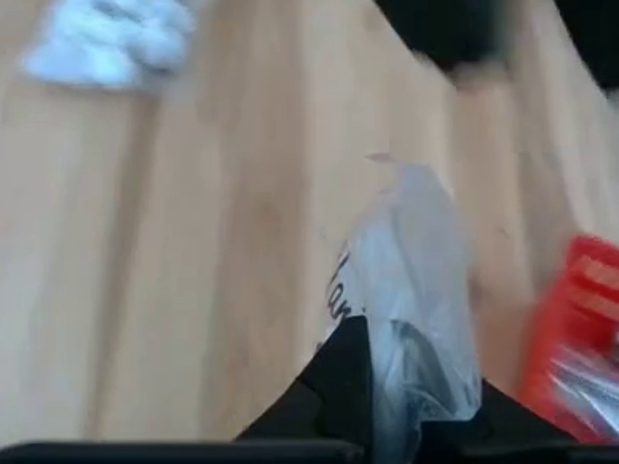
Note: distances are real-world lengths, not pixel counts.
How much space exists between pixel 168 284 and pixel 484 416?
0.753 ft

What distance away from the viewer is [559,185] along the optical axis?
0.32 m

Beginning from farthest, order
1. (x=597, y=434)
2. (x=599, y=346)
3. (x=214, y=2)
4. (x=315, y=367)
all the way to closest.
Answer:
1. (x=214, y=2)
2. (x=599, y=346)
3. (x=597, y=434)
4. (x=315, y=367)

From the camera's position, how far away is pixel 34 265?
0.883ft

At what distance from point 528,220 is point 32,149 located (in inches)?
11.50

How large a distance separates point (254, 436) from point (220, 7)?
349 mm

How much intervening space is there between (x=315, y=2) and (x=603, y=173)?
227 mm

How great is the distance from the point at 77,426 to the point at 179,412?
0.05 meters

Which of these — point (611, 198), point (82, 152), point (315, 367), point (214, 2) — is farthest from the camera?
point (214, 2)

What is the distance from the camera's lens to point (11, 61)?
0.32m

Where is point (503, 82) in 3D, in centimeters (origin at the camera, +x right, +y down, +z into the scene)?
(13.4, -10.3, 35.4)

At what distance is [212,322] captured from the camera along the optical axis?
0.27 metres

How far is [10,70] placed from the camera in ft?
1.04

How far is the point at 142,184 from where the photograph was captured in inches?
11.59

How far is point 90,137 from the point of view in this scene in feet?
0.99

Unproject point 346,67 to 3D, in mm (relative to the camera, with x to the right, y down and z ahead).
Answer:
(25, -108, 345)

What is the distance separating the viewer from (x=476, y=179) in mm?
318

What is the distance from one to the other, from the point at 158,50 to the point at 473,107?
7.93 inches

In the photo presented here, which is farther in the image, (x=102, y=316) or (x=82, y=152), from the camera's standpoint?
(x=82, y=152)

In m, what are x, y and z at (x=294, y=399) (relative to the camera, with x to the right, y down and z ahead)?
(-0.002, 0.022, 0.069)

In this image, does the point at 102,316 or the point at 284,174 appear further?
the point at 284,174

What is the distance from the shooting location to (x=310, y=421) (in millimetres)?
62

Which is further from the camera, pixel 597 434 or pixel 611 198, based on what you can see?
pixel 611 198
